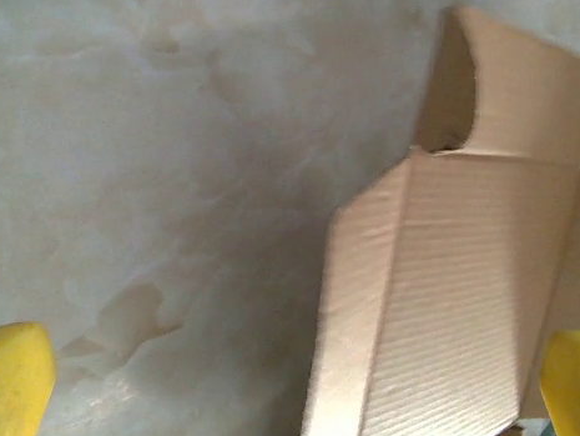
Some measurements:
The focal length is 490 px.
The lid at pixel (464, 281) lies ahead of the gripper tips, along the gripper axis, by 95 millimeters.
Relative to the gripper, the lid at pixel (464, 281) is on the right.
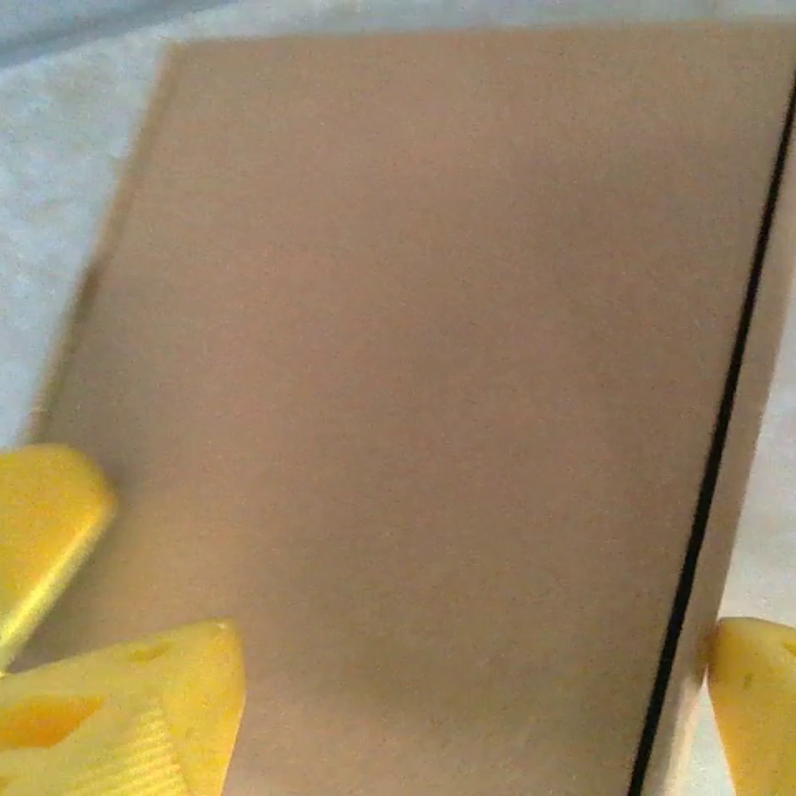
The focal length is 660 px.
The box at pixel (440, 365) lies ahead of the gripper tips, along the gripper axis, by 39 millimeters.
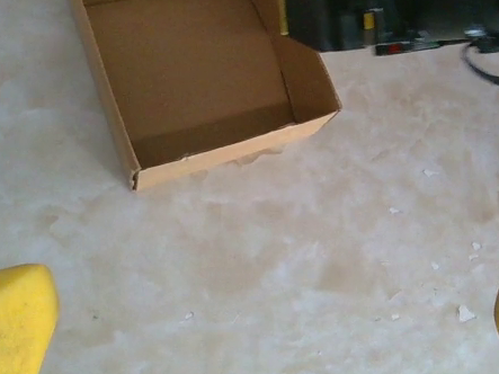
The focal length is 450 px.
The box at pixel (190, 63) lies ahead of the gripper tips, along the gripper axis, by 268 millimeters.
